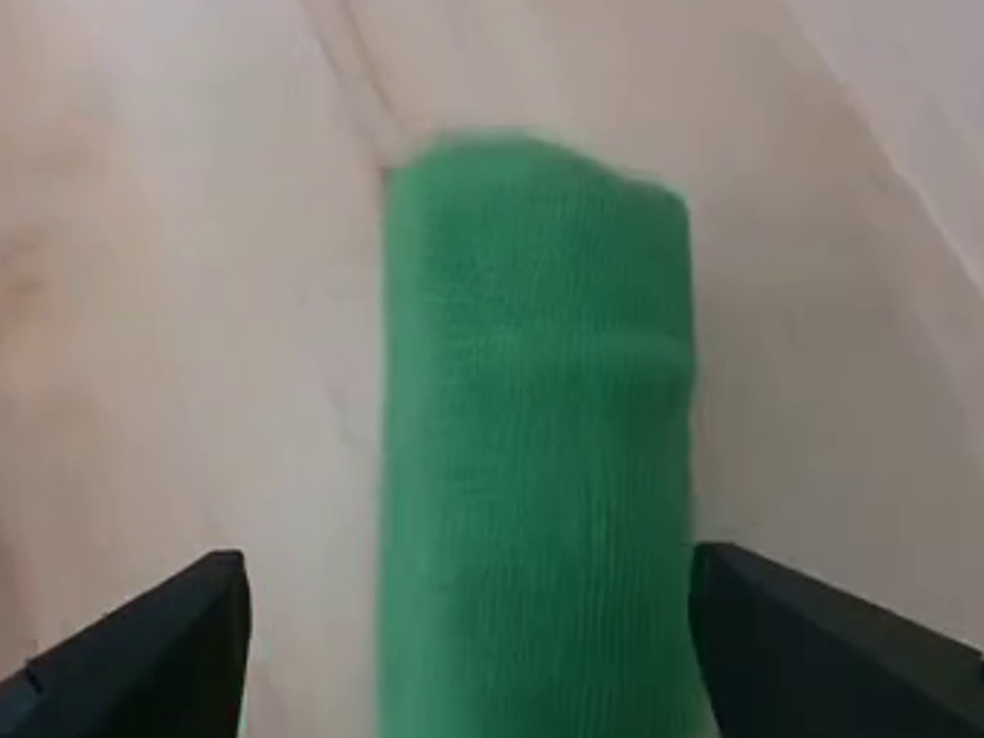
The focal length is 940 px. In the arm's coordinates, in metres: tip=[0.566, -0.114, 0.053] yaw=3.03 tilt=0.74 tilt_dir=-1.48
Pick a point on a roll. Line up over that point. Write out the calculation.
Roll: at (538, 477)
Going straight down, the gripper lands at: (489, 610)
Offset right in the picture ~ 0.007 m
Offset up in the picture ~ 0.017 m
Picture right, in the arm's axes = (cos(yaw), sin(yaw)) = (cos(3.03), sin(3.03)) = (-0.994, 0.111)
Picture up, in the arm's axes = (-sin(yaw), cos(yaw)) = (-0.111, -0.994)
Move = offset right * picture right + offset up * picture up = 0.007 * (-0.994, 0.111) + 0.017 * (-0.111, -0.994) = (-0.009, -0.016) m
Target = tip + move = (0.566, -0.114) + (-0.009, -0.016) = (0.557, -0.130) m
Distance to move = sqrt((-0.009)**2 + (-0.016)**2) = 0.018 m
Already lined up (within 0.02 m)? 0.018 < 0.02, so yes
